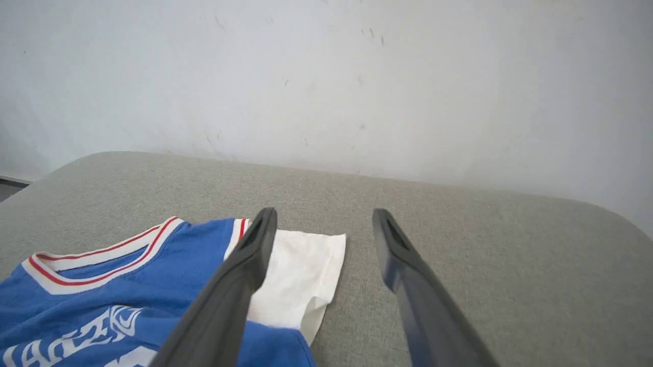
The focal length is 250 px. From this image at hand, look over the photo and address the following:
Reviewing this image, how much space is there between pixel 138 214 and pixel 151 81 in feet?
1.29

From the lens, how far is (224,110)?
0.57 metres

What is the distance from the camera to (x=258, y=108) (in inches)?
21.14

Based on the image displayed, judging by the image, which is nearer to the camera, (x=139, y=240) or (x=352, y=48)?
(x=139, y=240)

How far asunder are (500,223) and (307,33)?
1.350ft

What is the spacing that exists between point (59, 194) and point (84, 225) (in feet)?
0.43

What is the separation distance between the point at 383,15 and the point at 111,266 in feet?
1.58

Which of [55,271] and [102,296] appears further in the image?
[55,271]

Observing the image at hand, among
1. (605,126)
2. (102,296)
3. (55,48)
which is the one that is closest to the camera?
(102,296)

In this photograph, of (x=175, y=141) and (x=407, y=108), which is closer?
(x=407, y=108)

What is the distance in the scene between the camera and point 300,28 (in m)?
0.42

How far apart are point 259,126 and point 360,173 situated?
0.25m

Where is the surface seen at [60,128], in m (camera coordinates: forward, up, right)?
(0.804, 0.183, -0.879)

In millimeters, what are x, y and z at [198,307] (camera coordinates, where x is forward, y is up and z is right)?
(63, -31, -32)

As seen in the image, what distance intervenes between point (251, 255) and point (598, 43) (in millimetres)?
500

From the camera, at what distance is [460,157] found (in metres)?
0.47

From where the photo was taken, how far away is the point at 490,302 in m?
0.24

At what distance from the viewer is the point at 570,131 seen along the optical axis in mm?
386

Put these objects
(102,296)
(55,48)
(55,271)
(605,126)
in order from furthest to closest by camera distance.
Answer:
(55,48) → (605,126) → (55,271) → (102,296)

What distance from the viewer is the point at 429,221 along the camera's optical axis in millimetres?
331

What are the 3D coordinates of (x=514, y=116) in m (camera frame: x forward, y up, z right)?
(0.399, 0.107, 0.308)

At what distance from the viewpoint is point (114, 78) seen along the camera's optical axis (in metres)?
0.60

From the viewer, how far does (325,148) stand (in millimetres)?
547
